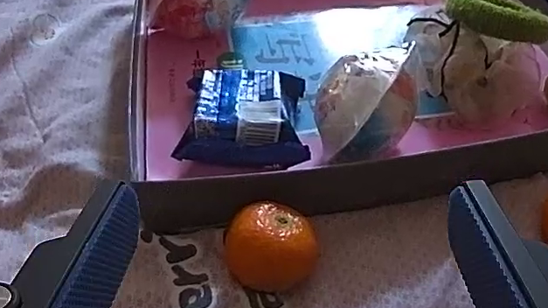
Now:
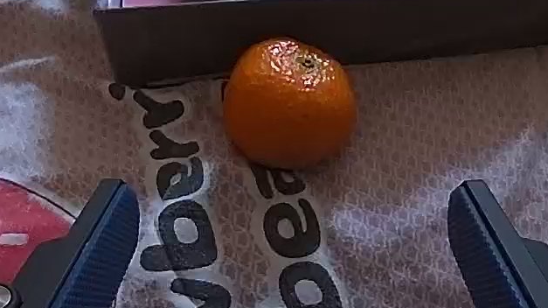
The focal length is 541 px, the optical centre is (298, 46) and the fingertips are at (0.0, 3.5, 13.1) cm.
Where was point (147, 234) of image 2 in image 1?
out of view
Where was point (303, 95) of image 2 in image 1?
[279, 243]
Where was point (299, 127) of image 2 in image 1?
[277, 263]
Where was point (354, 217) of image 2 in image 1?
out of view
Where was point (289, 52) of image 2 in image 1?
[270, 213]
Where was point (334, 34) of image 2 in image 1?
[304, 195]
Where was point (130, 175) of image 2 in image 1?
[159, 295]
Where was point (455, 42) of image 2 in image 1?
[398, 194]
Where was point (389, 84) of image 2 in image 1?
[346, 229]
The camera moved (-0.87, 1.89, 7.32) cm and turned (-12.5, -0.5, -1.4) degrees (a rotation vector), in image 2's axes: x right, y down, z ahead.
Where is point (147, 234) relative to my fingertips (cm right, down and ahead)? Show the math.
In image 1: out of view, so can't triangulate
Depth: about 14.2 cm
Right of the camera: about -4.3 cm
Down from the camera: about 5.3 cm
Offset = (right, down, depth) - fingertips = (-4.3, 5.3, 14.2) - (0.0, 3.5, 13.1) = (-4.3, 1.8, 1.1) cm
Between the fingers? no
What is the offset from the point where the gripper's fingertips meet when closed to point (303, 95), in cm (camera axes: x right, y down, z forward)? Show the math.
In image 1: (279, 243)
Lens distortion: too large to triangulate
Depth: about 15.4 cm
Right of the camera = (x - centre x) * depth / focal length = (303 - 298) * 15.4 / 541 = 0.1 cm
Down from the camera = (y - centre y) * depth / focal length = (95 - 46) * 15.4 / 541 = 1.4 cm
Offset = (right, down, depth) - fingertips = (0.1, 1.4, 15.4) - (0.0, 3.5, 13.1) = (0.1, -2.1, 2.3) cm
Between the fingers? no
